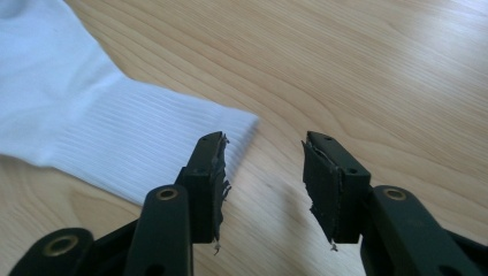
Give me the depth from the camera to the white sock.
167 millimetres
